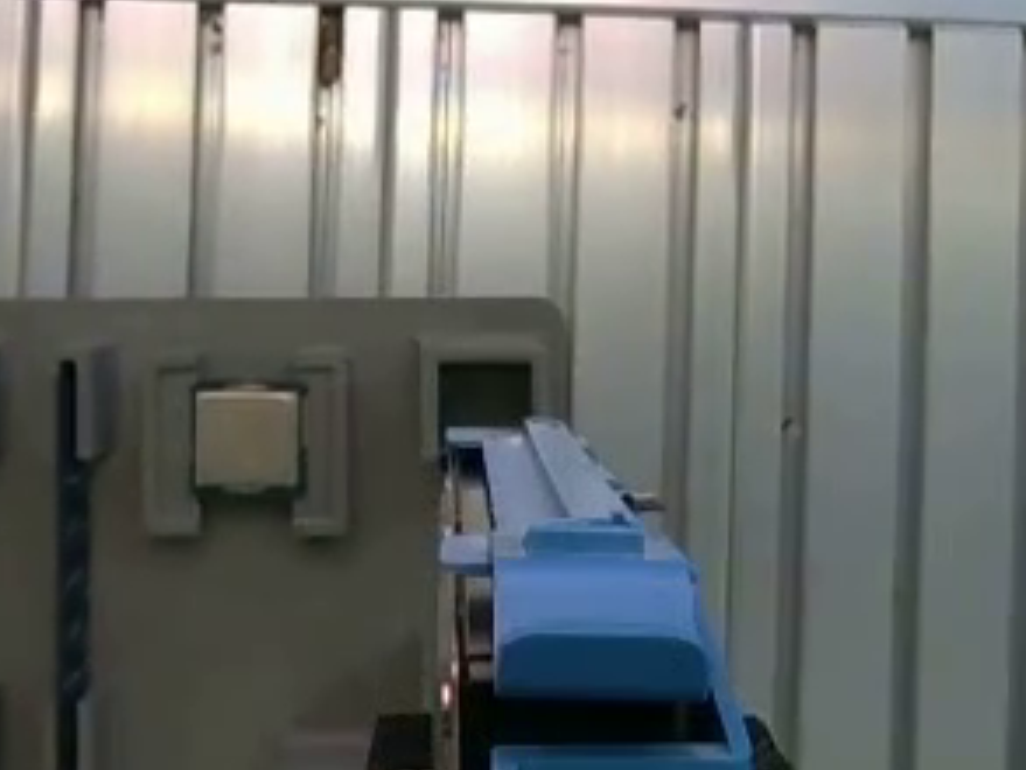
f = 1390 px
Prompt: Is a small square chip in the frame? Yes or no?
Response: Yes

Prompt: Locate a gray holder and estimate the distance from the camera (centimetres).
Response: [271, 649], 45 centimetres

